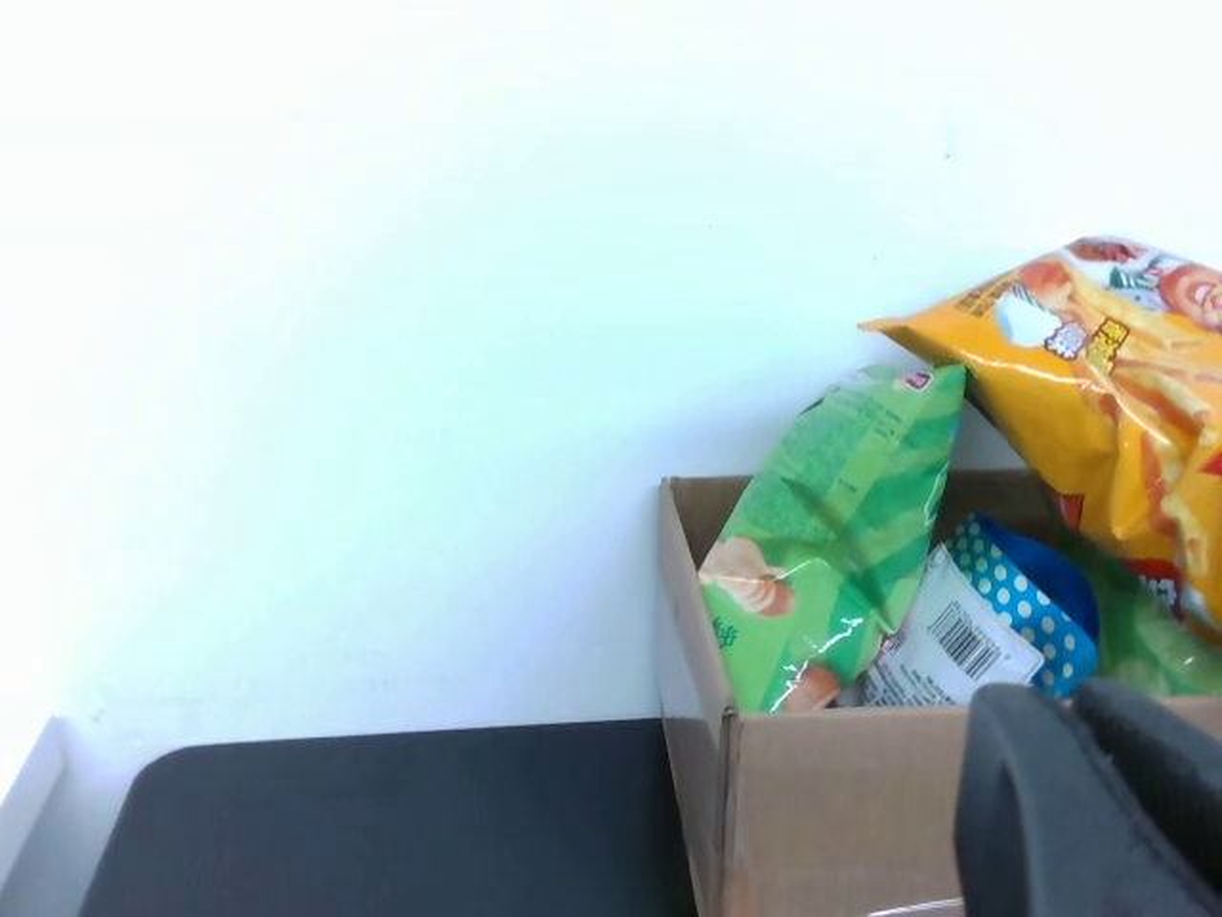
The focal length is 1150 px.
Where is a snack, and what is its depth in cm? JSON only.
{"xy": [816, 558], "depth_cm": 49.1}
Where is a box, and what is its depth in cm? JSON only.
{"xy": [816, 812], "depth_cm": 43.1}
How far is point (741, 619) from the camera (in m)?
0.492
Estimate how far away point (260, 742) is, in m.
0.650
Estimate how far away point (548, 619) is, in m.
0.626
